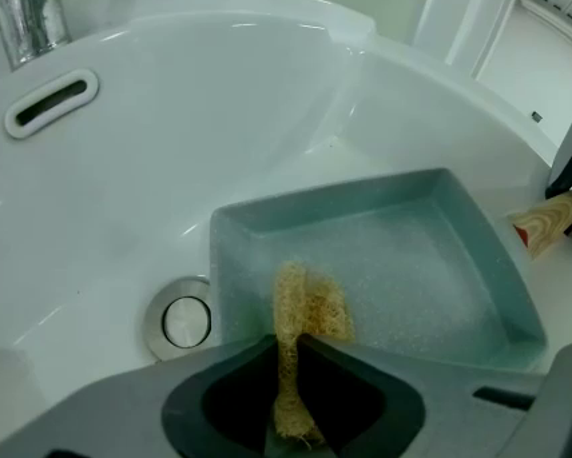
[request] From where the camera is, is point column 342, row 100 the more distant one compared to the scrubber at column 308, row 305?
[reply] Yes.
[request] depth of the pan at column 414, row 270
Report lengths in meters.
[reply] 0.137 meters.
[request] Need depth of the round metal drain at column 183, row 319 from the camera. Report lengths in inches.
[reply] 4.7 inches.
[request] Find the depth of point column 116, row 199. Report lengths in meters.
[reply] 0.107 meters.
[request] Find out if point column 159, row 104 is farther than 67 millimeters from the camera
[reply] Yes.
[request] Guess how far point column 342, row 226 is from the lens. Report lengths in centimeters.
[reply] 15.9 centimeters.
